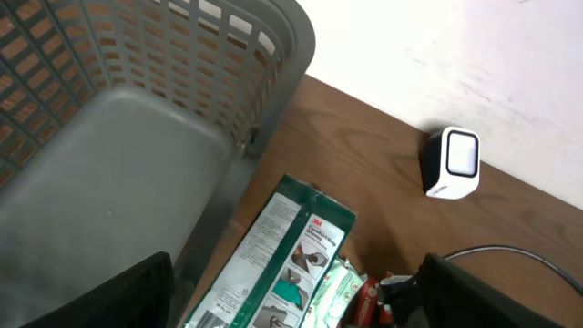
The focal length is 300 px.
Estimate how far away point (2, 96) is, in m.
0.304
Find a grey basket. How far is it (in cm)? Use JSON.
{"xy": [148, 83], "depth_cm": 43.4}
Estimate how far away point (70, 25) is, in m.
0.344
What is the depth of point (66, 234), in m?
0.367
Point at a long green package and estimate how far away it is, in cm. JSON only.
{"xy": [261, 291], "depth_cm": 40.5}
